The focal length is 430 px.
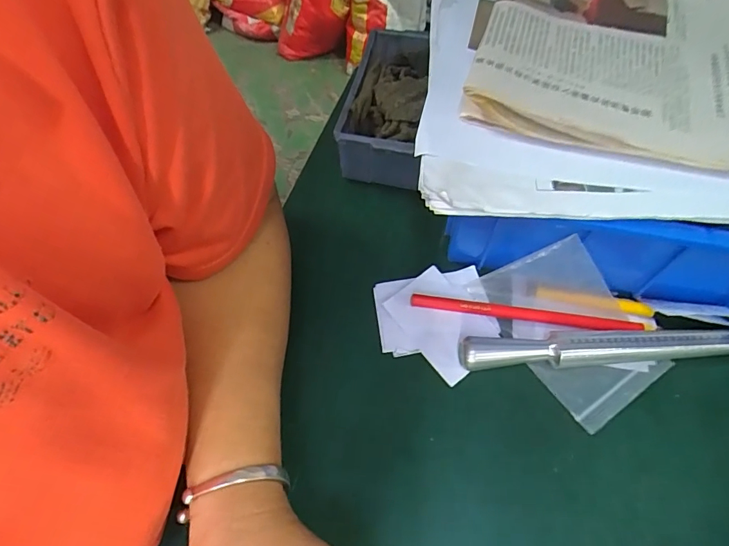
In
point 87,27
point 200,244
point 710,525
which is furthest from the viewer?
point 710,525

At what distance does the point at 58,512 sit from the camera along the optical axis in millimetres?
142

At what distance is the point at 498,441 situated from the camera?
0.268 meters

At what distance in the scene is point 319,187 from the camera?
362 mm

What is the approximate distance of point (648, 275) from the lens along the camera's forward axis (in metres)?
0.288

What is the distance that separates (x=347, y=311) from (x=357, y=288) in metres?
0.020

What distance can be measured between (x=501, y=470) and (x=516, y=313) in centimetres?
10.2

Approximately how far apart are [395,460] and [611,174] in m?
0.211

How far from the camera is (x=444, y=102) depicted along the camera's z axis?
28.4cm

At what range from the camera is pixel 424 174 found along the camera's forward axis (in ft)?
0.857

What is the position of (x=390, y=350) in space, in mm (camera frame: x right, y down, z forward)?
(18, 54, 299)

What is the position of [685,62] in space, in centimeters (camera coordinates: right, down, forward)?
(21.1, -13.8, 28.4)

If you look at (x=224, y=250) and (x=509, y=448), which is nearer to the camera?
(x=224, y=250)

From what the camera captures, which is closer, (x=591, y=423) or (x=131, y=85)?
(x=131, y=85)

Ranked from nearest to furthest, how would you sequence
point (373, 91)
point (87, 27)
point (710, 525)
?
point (87, 27)
point (710, 525)
point (373, 91)

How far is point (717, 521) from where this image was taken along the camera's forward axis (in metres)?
0.244

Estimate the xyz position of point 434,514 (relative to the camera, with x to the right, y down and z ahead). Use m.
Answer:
(0.040, 0.138, 0.248)

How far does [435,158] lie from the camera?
26.4cm

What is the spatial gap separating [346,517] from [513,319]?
168mm

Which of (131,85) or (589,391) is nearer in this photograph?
(131,85)

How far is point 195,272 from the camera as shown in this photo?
8.97 inches

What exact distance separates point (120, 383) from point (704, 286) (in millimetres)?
338

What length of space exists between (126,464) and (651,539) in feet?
0.889
